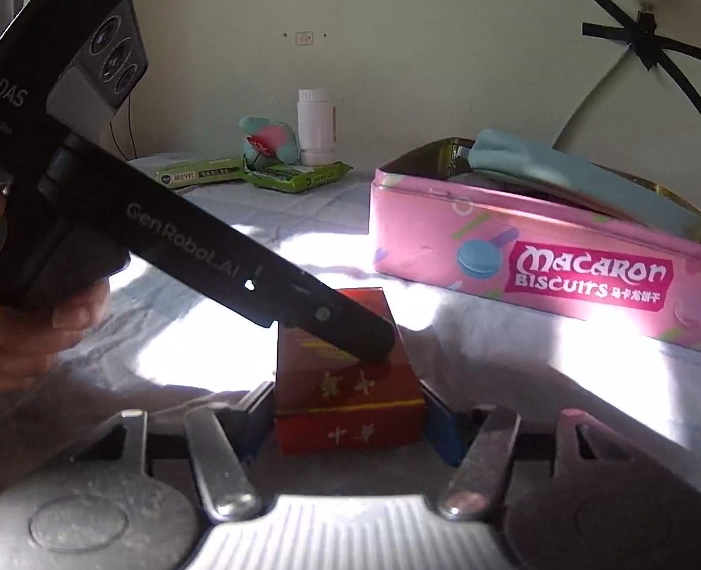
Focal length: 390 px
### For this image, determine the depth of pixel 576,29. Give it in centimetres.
Around 34.7 centimetres.

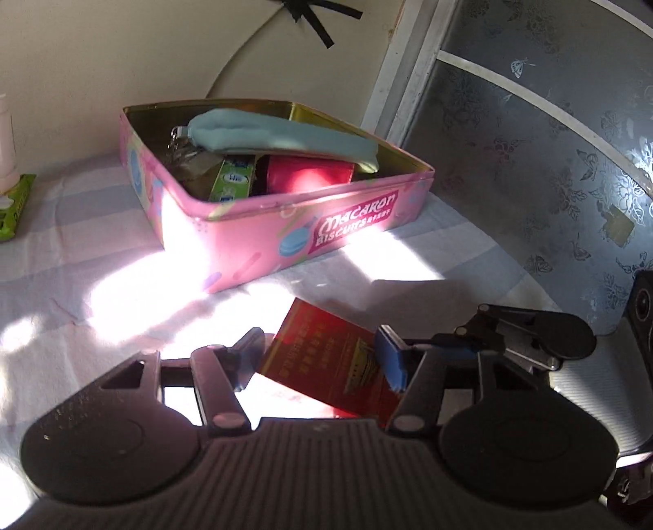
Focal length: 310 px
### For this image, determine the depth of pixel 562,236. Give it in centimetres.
Around 41.3 centimetres.

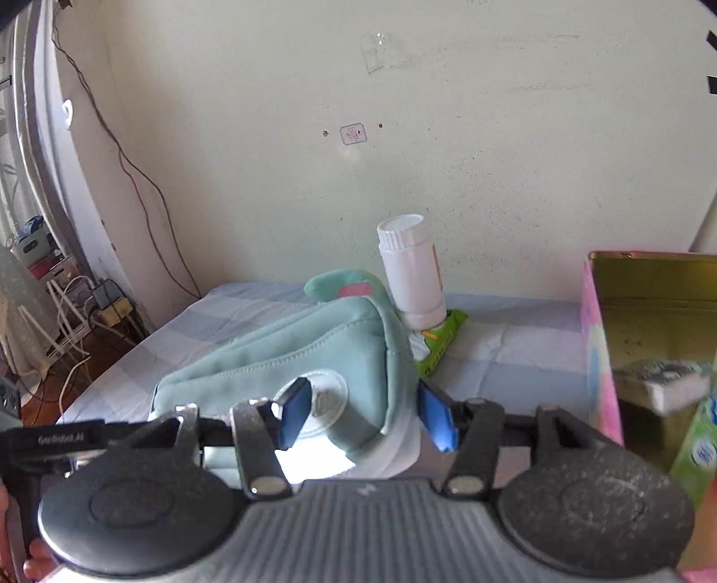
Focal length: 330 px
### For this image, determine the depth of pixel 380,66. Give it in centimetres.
Around 28.1 centimetres.

